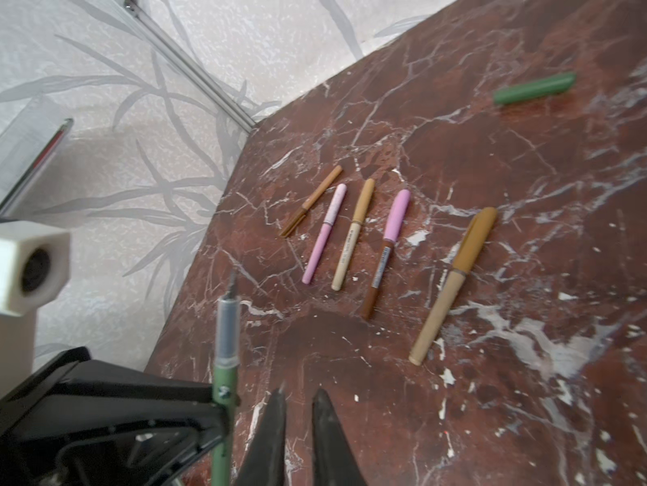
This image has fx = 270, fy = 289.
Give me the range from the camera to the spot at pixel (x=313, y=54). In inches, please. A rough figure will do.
Roughly 24 inches from the viewpoint.
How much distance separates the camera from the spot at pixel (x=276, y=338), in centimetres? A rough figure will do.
About 35 centimetres.
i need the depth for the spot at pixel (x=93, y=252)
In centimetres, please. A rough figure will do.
I'd estimate 55 centimetres.
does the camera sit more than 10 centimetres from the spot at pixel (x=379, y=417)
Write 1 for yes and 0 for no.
1
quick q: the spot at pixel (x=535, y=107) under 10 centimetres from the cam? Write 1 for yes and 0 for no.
0
